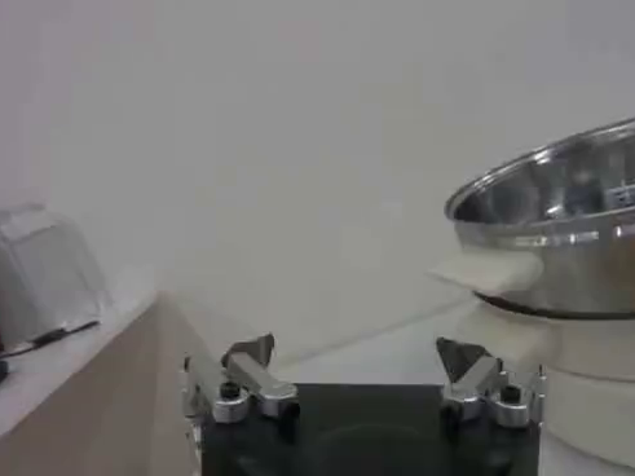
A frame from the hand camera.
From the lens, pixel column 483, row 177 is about 47.7 centimetres away.
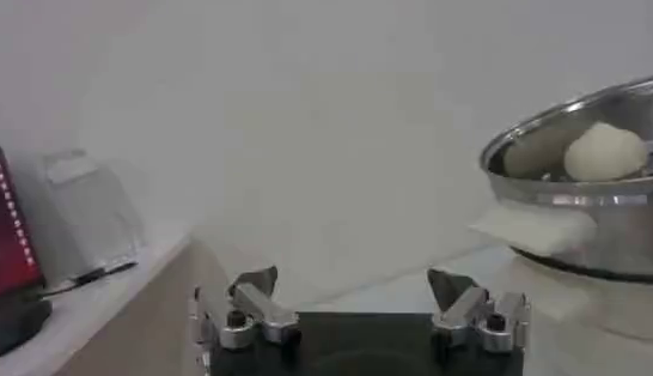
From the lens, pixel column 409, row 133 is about 64.0 centimetres away.
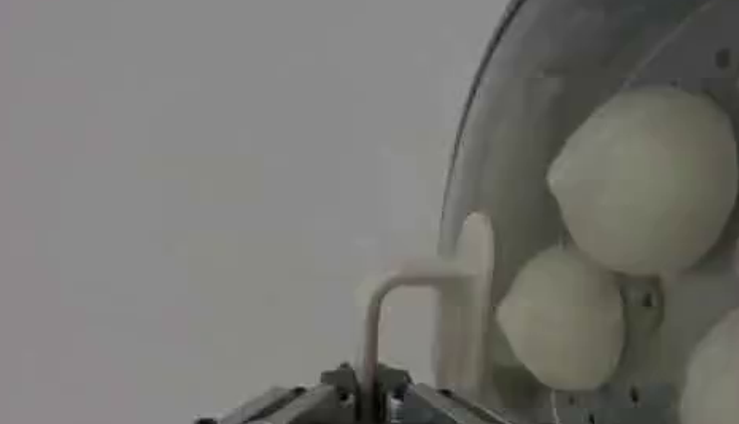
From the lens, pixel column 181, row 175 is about 45.9 centimetres away.
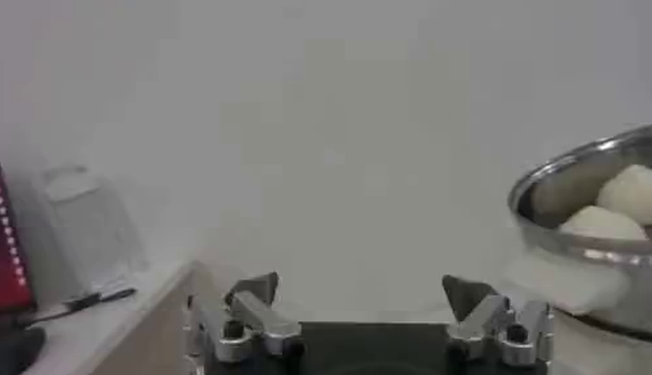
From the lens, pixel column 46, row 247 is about 75.3 centimetres away.
